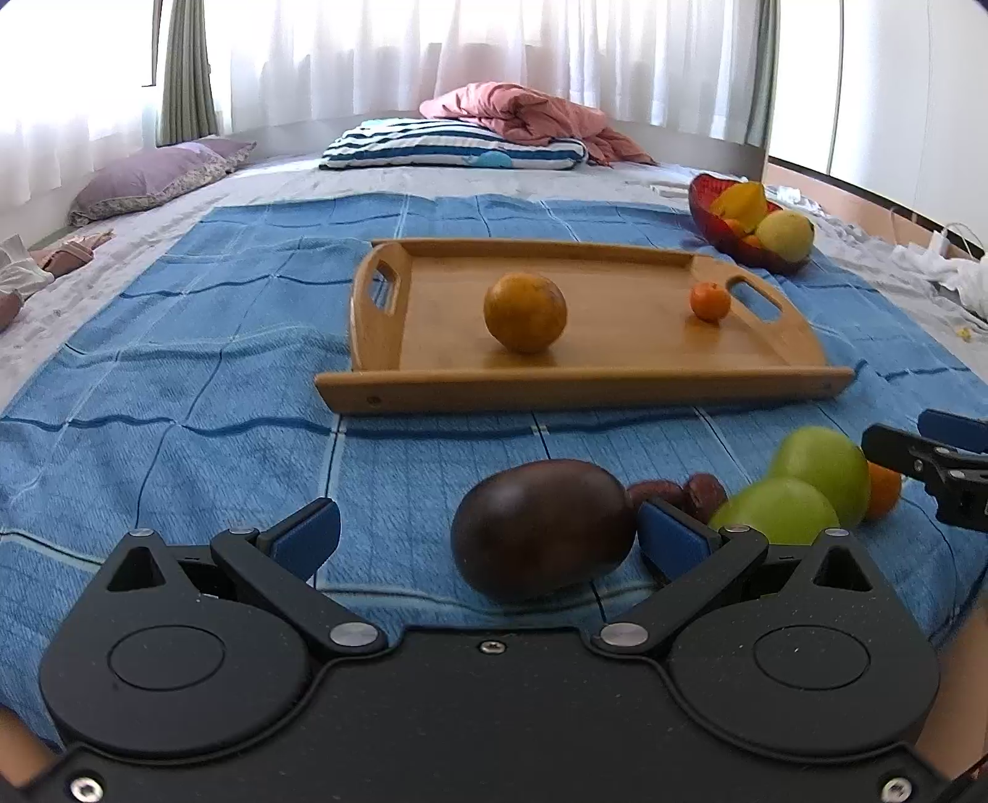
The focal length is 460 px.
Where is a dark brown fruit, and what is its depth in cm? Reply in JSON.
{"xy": [544, 530], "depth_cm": 13.2}
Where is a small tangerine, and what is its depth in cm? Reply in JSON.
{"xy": [709, 301], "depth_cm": 35.4}
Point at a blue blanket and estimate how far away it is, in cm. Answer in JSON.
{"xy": [184, 370], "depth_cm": 28.1}
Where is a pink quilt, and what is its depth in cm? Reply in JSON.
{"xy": [530, 115], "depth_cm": 106.9}
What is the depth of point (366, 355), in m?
0.26
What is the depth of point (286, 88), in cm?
131.5
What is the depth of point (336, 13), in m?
1.18
